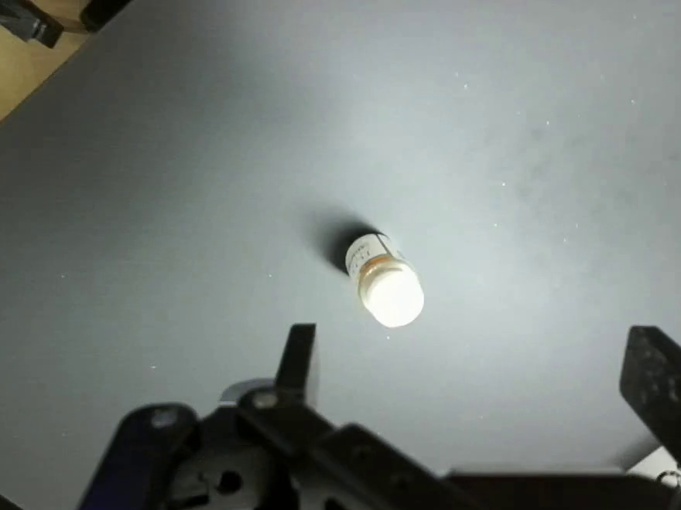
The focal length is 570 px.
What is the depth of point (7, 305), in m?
0.485
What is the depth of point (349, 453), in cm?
9.1
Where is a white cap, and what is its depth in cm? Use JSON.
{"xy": [391, 288], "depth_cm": 42.6}
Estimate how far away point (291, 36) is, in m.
0.452
